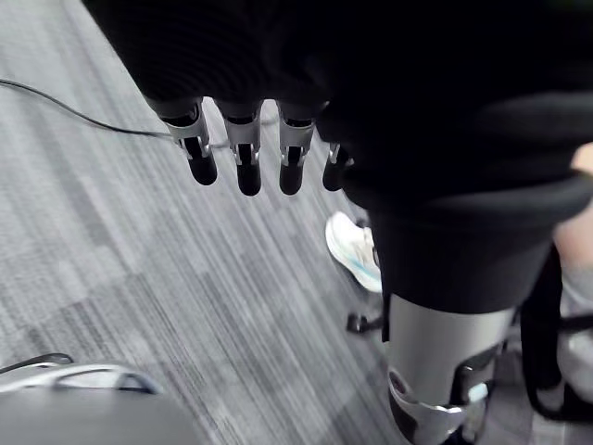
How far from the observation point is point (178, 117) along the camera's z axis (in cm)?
10.7

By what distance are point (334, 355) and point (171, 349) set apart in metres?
0.44

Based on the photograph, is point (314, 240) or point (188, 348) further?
point (314, 240)

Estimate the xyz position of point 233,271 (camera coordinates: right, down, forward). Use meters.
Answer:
(-0.165, 0.092, 0.655)

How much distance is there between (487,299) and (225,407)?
2.142 ft

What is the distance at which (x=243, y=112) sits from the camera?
11.2 centimetres

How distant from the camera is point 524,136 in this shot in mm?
46

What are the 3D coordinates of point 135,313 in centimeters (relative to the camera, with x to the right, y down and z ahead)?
(-30.9, 15.1, 51.6)

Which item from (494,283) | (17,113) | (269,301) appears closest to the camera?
(494,283)

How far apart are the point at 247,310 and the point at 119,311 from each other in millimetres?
257

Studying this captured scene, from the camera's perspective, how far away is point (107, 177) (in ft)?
1.75

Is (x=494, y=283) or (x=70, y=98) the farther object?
(x=70, y=98)

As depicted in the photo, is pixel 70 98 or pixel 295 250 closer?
pixel 70 98

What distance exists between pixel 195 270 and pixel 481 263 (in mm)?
612

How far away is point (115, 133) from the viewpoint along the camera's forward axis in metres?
0.56

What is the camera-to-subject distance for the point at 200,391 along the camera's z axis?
0.55 metres

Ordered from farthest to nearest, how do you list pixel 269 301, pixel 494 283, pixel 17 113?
pixel 269 301 > pixel 17 113 > pixel 494 283

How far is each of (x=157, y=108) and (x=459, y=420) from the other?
16.0cm

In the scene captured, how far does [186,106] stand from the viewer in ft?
0.31

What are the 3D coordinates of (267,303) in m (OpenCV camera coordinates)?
(-0.090, 0.178, 0.693)

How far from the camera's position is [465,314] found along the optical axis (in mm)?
67

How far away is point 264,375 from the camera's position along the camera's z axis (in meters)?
0.65

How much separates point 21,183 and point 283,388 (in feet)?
2.16
